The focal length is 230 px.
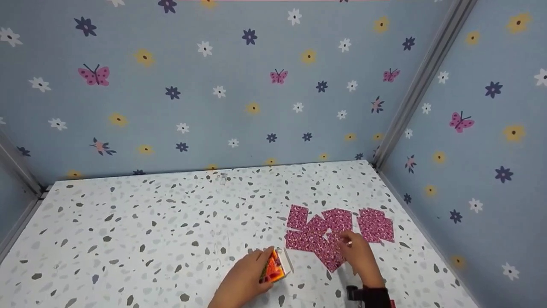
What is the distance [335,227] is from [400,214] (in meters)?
0.245

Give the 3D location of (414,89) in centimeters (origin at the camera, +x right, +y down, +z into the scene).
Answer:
(45.4, -22.6, 76.0)

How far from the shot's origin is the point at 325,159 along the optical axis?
904 millimetres

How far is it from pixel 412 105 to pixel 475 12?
0.924 feet

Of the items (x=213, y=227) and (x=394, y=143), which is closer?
(x=213, y=227)

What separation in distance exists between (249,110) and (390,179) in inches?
25.55

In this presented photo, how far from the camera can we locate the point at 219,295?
1.278ft

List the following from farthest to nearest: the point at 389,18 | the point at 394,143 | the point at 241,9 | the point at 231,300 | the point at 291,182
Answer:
1. the point at 394,143
2. the point at 291,182
3. the point at 389,18
4. the point at 241,9
5. the point at 231,300

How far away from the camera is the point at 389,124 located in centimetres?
85.8

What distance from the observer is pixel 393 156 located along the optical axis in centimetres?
90.6

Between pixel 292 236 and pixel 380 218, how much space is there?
30.3cm

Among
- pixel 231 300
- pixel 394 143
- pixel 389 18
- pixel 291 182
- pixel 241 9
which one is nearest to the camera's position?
pixel 231 300

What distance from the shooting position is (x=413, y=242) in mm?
678

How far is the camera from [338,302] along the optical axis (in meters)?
0.530

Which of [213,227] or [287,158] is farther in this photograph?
[287,158]

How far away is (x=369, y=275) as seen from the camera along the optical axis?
1.494 feet

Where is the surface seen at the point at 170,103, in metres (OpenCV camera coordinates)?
(-0.310, -0.153, 0.639)

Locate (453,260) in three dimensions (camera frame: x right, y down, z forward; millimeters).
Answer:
(530, 315, 686)

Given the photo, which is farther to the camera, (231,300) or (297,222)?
(297,222)

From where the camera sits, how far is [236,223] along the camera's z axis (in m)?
0.659

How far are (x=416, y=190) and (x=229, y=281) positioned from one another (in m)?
0.713

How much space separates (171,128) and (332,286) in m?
0.629

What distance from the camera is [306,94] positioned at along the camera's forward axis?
0.712m
